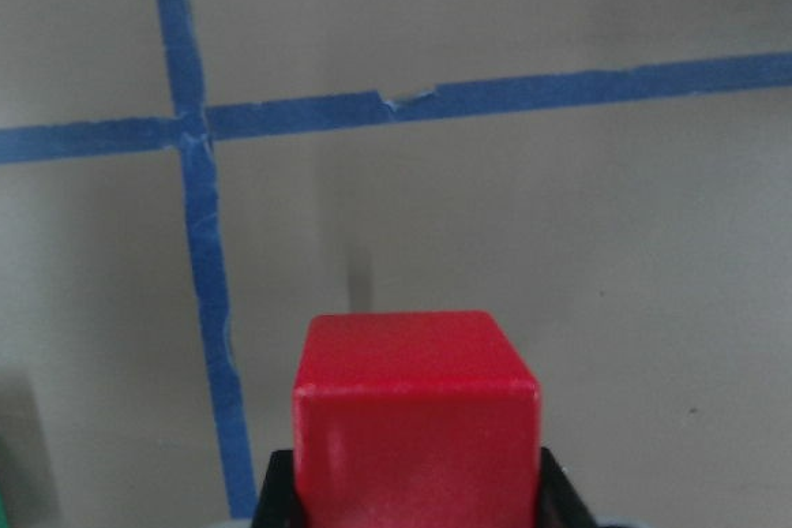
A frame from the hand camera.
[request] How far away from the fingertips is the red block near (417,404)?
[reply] The distance separating the red block near (417,404) from the fingertips is 1.6 inches.
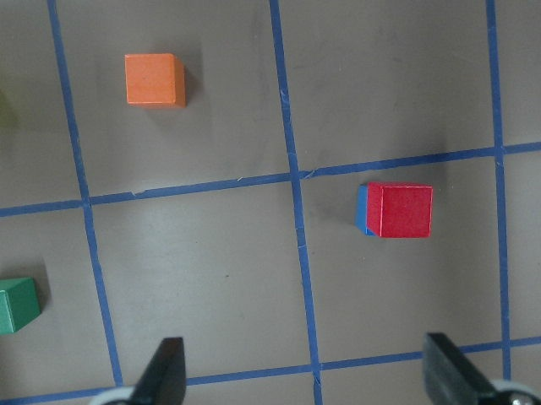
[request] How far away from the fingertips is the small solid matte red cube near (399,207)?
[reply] The distance separating the small solid matte red cube near (399,207) from the fingertips is 9.4 inches.
